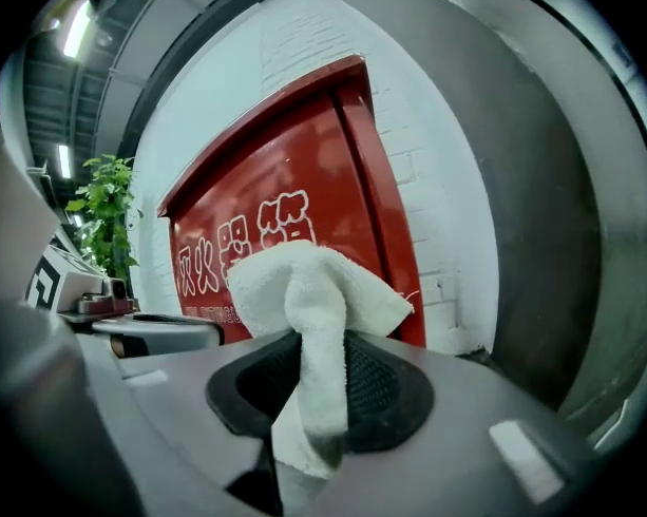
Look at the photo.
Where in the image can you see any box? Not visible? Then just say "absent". (304, 189)
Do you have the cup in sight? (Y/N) N
